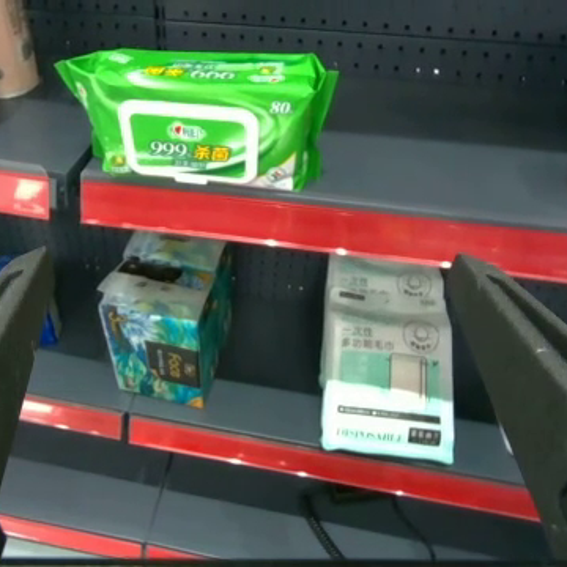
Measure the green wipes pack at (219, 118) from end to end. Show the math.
True size ≈ 19.5 cm
Edge pixels: (86, 113), (322, 123)
Size in pixels = √((322 - 86)² + (123 - 113)²) = 236 px
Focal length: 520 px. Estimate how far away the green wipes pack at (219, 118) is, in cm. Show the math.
Depth = focal length × true size / size in pixels = 520 × 19.5 / 236 = 43.0 cm
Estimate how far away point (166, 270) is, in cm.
67.9
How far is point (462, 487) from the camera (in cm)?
67.7
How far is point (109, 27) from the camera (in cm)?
65.8
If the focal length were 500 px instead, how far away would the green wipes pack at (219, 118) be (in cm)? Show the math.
Depth = focal length × true size / size in pixels = 500 × 19.5 / 236 = 41.3 cm
